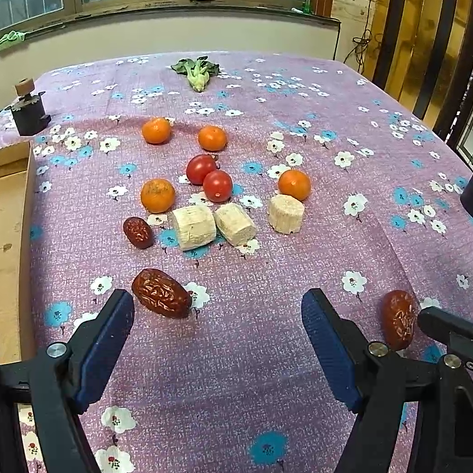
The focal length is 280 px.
Q1. Which way does the brown knob need to move relative to the camera to reach the green leafy vegetable, farther or closer?
A1. Farther.

Q2. With the brown knob as the reference, is the green leafy vegetable to its left or right in the image?
A2. Right.

Q3. For a robot that picked up the brown knob, which way would it carry it to reach the wrinkled red date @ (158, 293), left or right in the frame?
A3. Right.

Q4. In image coordinates, must the green leafy vegetable move up or down to reach the wrinkled red date?
A4. Down.

